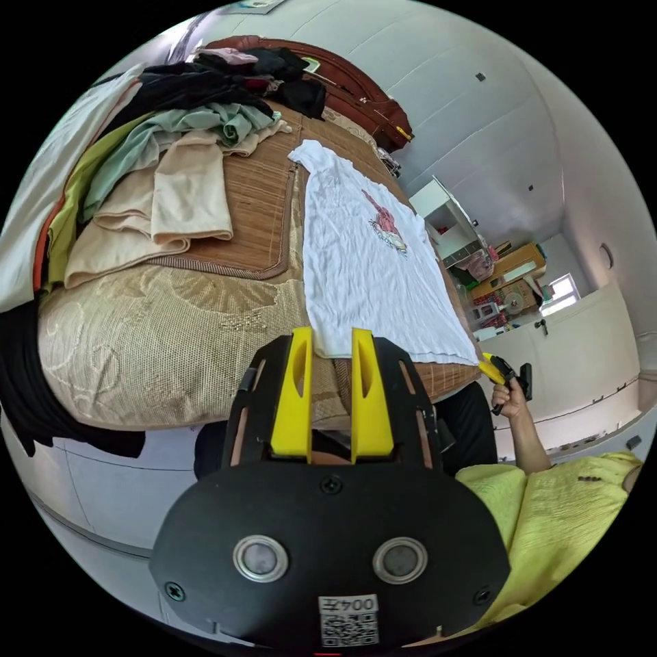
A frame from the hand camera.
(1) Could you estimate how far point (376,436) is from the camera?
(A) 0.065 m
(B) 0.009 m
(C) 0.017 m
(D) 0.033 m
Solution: A
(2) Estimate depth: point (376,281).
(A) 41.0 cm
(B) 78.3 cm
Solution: A
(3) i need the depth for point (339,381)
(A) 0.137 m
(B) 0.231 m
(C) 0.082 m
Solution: B
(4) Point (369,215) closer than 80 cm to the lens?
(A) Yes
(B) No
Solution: A
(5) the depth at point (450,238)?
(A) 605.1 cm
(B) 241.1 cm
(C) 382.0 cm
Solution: B
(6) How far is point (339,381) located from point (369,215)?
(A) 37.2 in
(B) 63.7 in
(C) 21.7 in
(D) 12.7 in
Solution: C
